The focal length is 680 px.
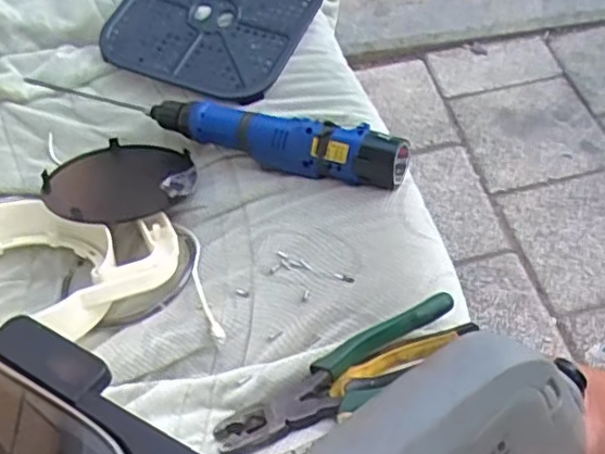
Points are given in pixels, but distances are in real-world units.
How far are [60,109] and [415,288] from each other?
42.9 centimetres

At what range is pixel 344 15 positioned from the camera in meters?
1.248

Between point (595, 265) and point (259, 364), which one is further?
point (595, 265)

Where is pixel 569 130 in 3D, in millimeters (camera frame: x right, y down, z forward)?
(458, -165, 1133)

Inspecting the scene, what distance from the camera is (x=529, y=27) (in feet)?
3.990

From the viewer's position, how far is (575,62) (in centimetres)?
119.8

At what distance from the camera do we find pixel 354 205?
0.605 m

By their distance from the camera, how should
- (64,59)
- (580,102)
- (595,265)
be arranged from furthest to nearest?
(580,102), (595,265), (64,59)

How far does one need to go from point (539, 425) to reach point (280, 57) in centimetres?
60.1

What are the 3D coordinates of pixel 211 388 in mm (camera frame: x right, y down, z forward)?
(-70, 123, 522)

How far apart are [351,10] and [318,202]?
0.738 meters

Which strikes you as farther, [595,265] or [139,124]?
[595,265]

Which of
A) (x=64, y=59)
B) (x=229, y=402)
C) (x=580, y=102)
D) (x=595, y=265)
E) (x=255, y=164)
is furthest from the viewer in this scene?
(x=580, y=102)

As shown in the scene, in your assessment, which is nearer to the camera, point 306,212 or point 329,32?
point 306,212

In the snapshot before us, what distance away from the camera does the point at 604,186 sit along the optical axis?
1.076 meters

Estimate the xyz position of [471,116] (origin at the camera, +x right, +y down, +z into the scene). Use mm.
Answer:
(293, -190, 1151)

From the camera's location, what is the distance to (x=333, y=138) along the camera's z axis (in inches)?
23.66

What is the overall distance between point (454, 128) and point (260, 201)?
609 mm

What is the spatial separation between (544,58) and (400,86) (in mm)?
266

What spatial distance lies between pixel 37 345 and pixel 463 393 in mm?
272

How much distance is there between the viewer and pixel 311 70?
0.706m

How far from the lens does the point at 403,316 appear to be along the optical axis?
517 millimetres

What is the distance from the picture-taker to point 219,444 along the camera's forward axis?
0.474 meters
